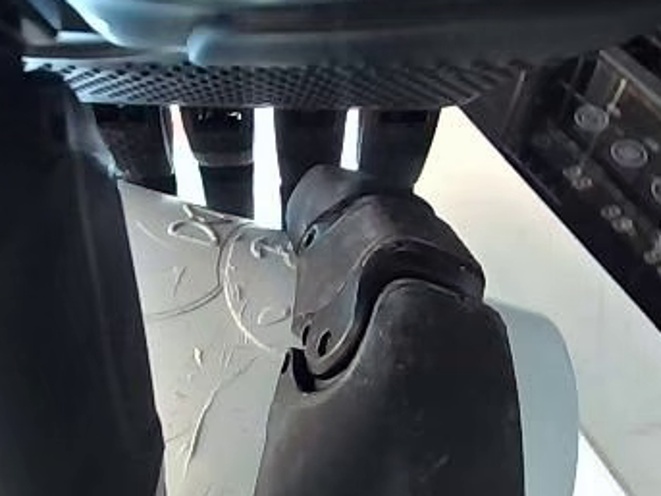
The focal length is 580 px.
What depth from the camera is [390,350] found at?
0.217 feet

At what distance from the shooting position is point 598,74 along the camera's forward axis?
317 mm

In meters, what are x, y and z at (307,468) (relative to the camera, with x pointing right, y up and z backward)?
(-0.003, -0.025, -0.068)

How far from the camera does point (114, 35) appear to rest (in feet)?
0.195

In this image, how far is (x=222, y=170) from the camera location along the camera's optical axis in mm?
124

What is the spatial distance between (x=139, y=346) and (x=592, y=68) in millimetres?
317

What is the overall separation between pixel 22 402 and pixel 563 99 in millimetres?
314

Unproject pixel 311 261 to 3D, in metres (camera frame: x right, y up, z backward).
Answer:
(-0.003, -0.002, -0.091)

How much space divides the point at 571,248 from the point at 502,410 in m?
0.158

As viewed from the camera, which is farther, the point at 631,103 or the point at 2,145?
the point at 631,103

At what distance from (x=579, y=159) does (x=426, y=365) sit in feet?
0.849

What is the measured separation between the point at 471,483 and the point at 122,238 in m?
0.046

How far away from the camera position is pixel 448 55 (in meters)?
0.064

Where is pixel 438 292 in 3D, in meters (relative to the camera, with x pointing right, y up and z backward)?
(0.013, -0.005, -0.070)

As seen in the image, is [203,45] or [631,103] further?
[631,103]

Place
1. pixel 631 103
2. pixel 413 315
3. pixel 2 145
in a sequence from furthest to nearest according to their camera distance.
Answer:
pixel 631 103, pixel 413 315, pixel 2 145

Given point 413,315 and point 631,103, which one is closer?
point 413,315

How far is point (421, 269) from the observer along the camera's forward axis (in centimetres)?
7.3

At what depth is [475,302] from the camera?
71mm

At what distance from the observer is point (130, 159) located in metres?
0.112

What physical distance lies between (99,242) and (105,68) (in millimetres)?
24

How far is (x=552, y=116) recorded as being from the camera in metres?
0.307

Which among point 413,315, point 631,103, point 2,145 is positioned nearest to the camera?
point 2,145
